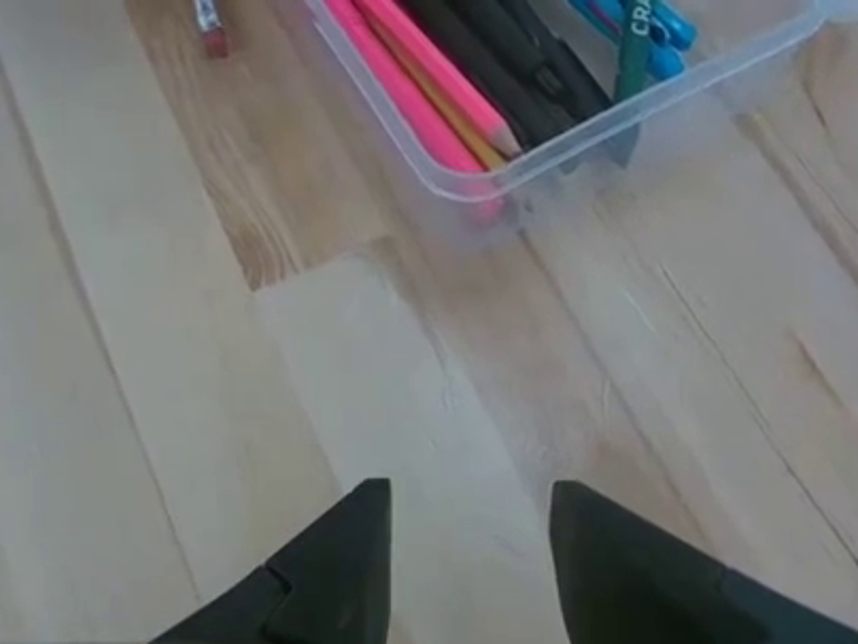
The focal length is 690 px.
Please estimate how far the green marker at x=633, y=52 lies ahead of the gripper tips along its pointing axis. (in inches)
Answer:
Roughly 5.1 in.
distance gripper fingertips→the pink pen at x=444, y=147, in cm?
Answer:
Roughly 12.4 cm.
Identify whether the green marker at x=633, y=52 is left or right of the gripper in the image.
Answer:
Right.
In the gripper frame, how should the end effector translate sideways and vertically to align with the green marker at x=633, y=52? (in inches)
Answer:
2.2 in right, 3.0 in up.
